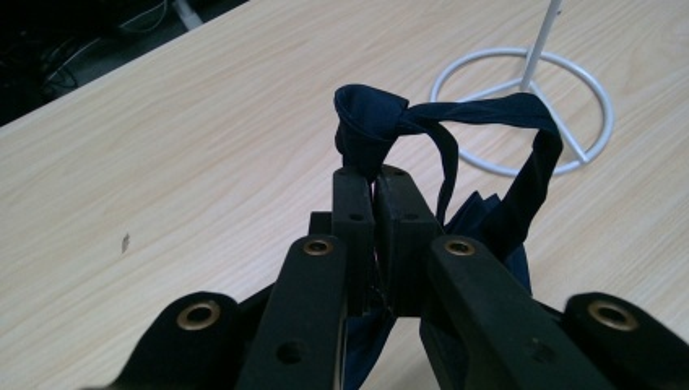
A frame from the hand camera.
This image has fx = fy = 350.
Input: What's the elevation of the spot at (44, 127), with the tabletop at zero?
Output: 0 mm.
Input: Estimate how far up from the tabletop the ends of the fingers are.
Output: 129 mm.
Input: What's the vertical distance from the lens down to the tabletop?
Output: 229 mm.
